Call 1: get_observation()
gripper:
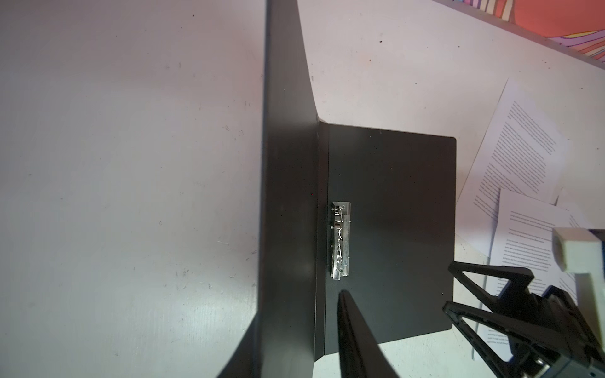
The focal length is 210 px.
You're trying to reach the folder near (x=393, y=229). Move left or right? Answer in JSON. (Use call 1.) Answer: {"estimate": "right"}
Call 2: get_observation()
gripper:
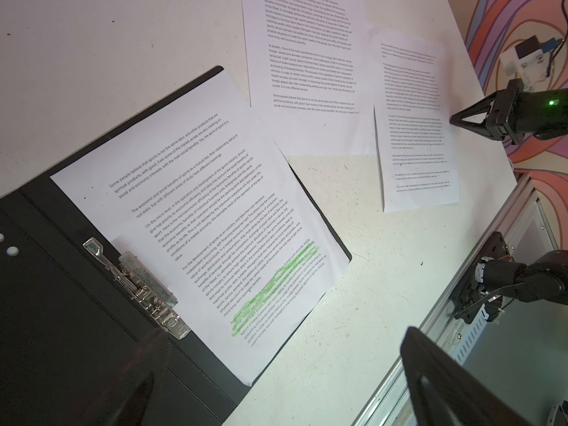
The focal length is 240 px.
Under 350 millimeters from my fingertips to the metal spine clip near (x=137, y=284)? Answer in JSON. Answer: {"estimate": true}
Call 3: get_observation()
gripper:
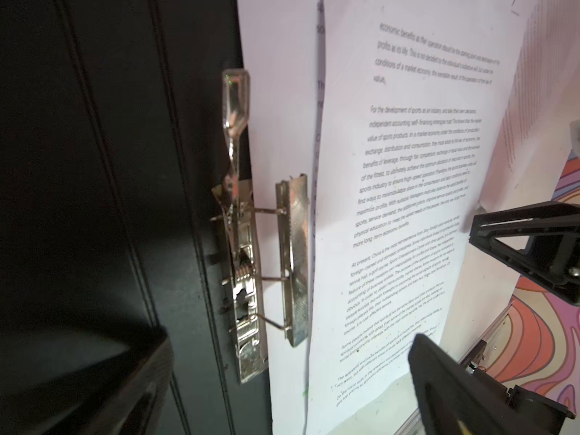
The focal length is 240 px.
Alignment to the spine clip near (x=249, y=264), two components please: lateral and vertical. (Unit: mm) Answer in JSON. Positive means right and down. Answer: {"right_mm": -14, "down_mm": -26}
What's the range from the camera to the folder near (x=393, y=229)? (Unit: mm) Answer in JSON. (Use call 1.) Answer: {"estimate_mm": 326}
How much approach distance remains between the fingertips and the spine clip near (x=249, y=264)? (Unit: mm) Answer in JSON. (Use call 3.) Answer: {"estimate_mm": 19}
